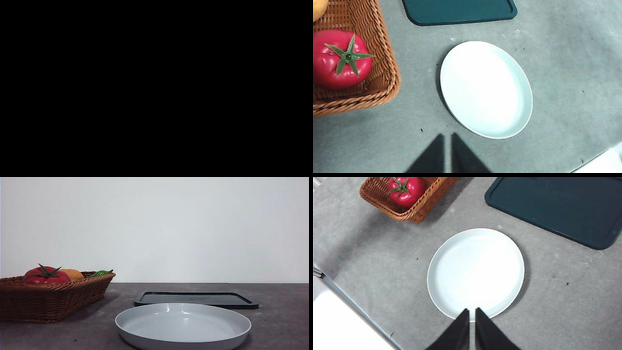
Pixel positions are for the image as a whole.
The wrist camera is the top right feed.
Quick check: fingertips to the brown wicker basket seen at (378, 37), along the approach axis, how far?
Counting only the direction the gripper points, the brown wicker basket seen at (378, 37) is ahead of the jaw tips by 10.1in.
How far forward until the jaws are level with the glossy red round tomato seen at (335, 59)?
The gripper's remaining advance to be level with the glossy red round tomato seen at (335, 59) is 7.4in.
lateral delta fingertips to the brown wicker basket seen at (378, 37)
To line the gripper up with the brown wicker basket seen at (378, 37), it needs to move 3.9in left.
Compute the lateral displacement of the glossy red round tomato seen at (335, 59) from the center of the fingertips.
With respect to the gripper tips, the lateral displacement of the glossy red round tomato seen at (335, 59) is 5.3in left.
